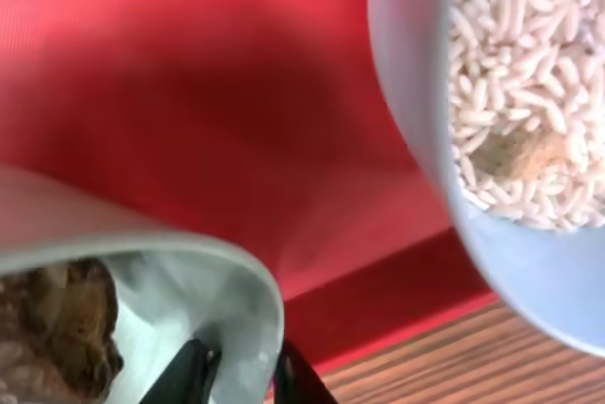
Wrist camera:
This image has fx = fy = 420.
Does the left side of the frame lie nearer to the red tray @ 179,93 than the right side does?
Answer:
yes
With pixel x growing to the right, is the white rice @ 552,37's x-coordinate smaller or larger than the gripper's in the camera image?
Answer:
larger
